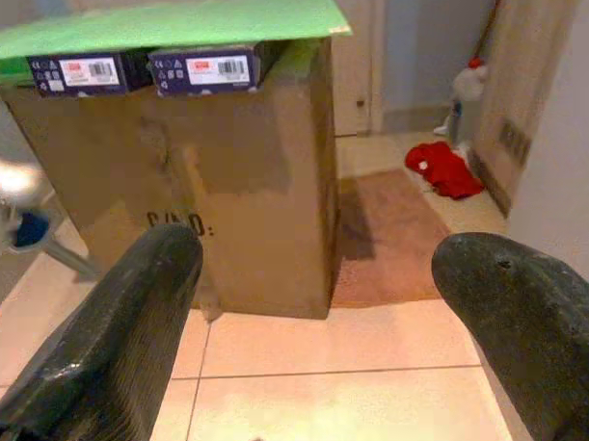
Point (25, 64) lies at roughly 22 inches from the camera.
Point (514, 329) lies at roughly 3 inches from the camera.
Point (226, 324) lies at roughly 32 inches from the camera.
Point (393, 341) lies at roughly 29 inches from the camera.
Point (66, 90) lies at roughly 20 inches from the camera.
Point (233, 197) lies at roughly 25 inches from the camera.
